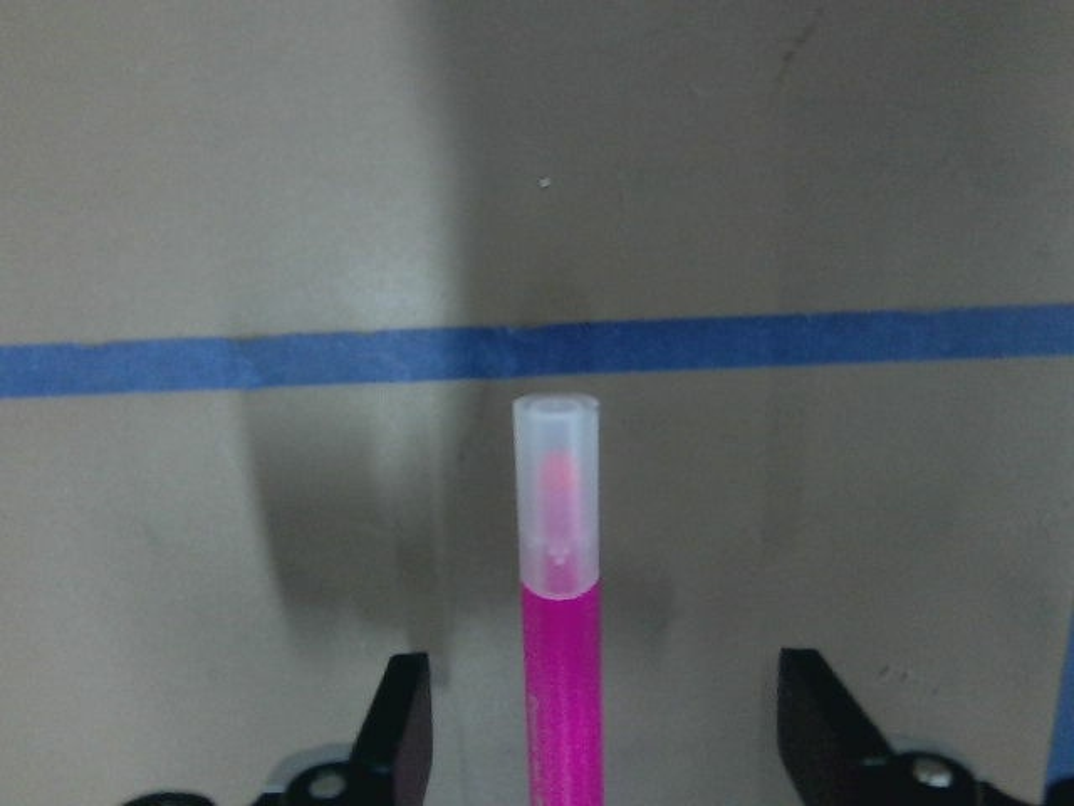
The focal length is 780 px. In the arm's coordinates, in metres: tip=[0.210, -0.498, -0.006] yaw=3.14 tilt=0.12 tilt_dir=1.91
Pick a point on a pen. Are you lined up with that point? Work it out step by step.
Pen: at (554, 423)
Where the gripper would land: (601, 685)
Error right in the picture ≈ -0.008 m
Error up in the picture ≈ 0.056 m
Picture right, in the arm's axes = (cos(yaw), sin(yaw)) = (cos(3.14), sin(3.14)) = (-1.000, 0.002)
Picture up, in the arm's axes = (-sin(yaw), cos(yaw)) = (-0.002, -1.000)
Move = error right · picture right + error up · picture up = -0.008 · (-1.000, 0.002) + 0.056 · (-0.002, -1.000) = (0.008, -0.056) m
New position = tip + move = (0.210, -0.498) + (0.008, -0.056) = (0.218, -0.554) m
Length of the move = √(0.008² + (-0.056)²) = 0.057 m
Lined up (within 0.02 m)? 0.057 ≥ 0.02, so no
